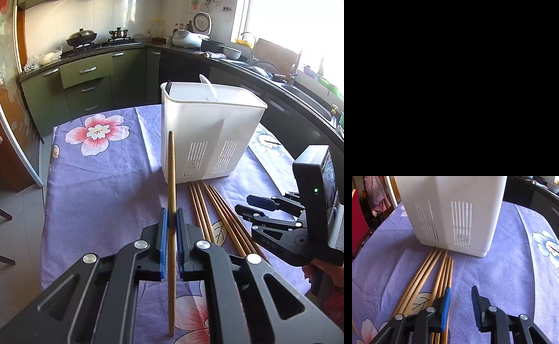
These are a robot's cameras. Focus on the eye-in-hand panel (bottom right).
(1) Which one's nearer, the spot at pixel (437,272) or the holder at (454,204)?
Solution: The holder at (454,204) is nearer the lens.
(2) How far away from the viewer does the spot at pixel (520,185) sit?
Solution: Depth: 66.4 cm.
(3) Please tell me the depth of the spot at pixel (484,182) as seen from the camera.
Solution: 7.4 cm or so.
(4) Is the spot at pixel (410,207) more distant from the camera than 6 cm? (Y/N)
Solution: Y.
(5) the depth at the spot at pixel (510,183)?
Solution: I'd estimate 81.8 cm.
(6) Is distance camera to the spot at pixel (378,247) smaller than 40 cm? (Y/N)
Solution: Y.
